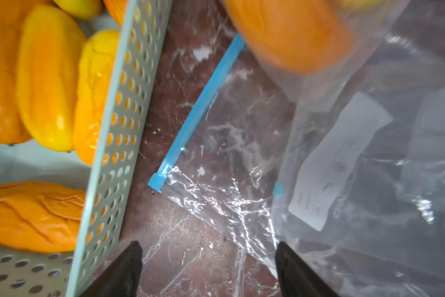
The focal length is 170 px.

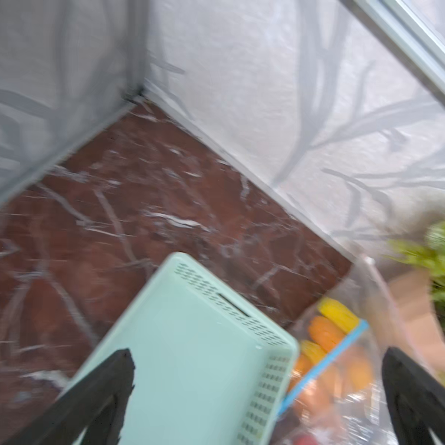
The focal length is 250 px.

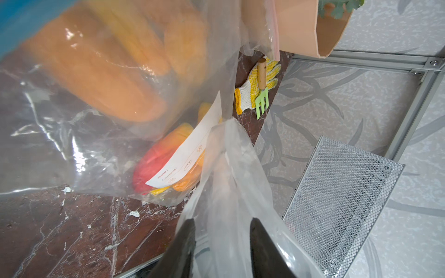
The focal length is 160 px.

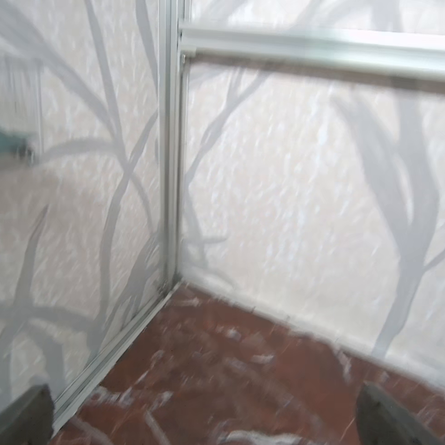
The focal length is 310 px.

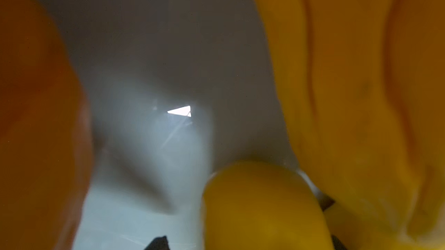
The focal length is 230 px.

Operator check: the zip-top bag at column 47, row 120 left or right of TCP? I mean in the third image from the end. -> left
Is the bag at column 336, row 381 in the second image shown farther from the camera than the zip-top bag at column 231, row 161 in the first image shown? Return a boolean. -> true
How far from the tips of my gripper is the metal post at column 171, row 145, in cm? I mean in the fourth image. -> 44.5 centimetres
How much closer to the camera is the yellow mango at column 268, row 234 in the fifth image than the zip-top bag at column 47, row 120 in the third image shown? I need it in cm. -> 11.2 centimetres
